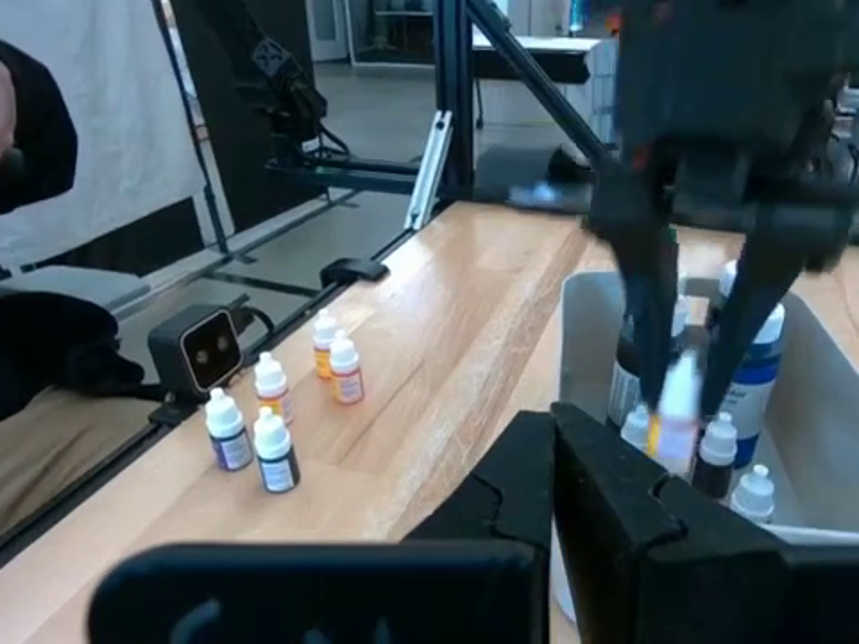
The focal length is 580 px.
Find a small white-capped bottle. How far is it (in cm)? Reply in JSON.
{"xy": [222, 412], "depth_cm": 30.4}
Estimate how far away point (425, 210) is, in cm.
64.9
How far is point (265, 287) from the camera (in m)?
2.326
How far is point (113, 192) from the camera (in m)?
2.133
